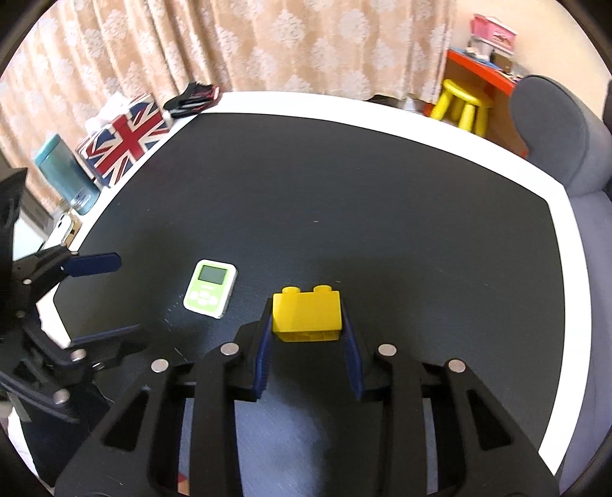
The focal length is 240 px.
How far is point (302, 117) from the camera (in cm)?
32.3
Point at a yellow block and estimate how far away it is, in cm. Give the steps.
Pixel: (302, 316)
Edge pixels: (272, 314), (340, 312)
Span in pixels = √((340 - 272)² + (314 - 312)²) = 68 px
Actual span ≈ 3.1 cm
Depth = focal length × actual span / span in pixels = 240 × 3.1 / 68 = 10.9 cm
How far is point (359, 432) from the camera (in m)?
0.123
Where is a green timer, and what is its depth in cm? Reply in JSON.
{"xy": [211, 283], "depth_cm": 18.5}
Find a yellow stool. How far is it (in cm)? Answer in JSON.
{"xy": [468, 97], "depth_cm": 75.8}
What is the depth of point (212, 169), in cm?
27.7
